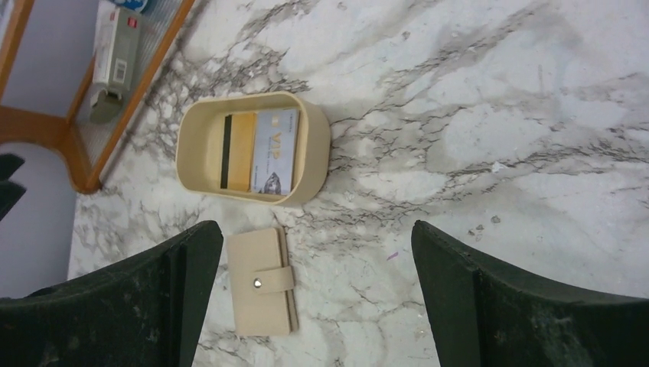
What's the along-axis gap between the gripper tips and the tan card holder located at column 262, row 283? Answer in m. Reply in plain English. Along the tool axis, the tan card holder located at column 262, row 283 sits beyond the tool tip by 0.054 meters.
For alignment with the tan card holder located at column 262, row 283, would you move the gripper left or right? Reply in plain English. Relative to my fingers, the tan card holder located at column 262, row 283 is on my left.
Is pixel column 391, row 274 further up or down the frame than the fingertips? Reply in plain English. Pixel column 391, row 274 is further down in the frame.
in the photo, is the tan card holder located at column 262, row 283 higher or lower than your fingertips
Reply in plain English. In the photo, the tan card holder located at column 262, row 283 appears lower than the fingertips.
